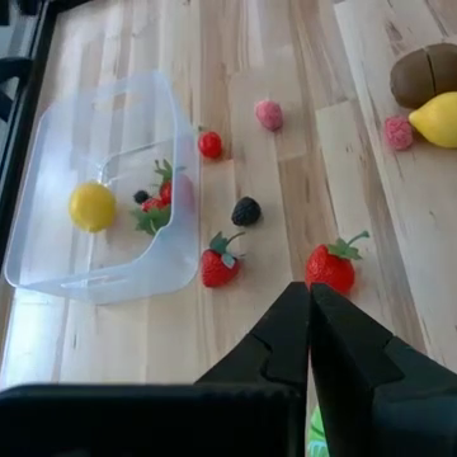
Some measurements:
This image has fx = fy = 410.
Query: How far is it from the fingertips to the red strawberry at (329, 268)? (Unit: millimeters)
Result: 186 mm.
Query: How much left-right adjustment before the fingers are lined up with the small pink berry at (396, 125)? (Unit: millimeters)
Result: 88 mm to the right.
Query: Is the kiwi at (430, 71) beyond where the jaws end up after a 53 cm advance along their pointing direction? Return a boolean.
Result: False
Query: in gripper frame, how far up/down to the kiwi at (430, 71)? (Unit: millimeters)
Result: 65 mm up.
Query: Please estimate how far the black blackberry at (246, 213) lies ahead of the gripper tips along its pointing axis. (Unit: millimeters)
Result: 237 mm.
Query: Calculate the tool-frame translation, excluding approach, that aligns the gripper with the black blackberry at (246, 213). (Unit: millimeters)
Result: 37 mm to the left and 49 mm down.
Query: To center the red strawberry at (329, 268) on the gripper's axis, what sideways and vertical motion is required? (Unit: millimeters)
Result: 26 mm to the right and 69 mm down.
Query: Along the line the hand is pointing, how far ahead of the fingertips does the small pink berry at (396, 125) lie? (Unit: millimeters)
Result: 255 mm.
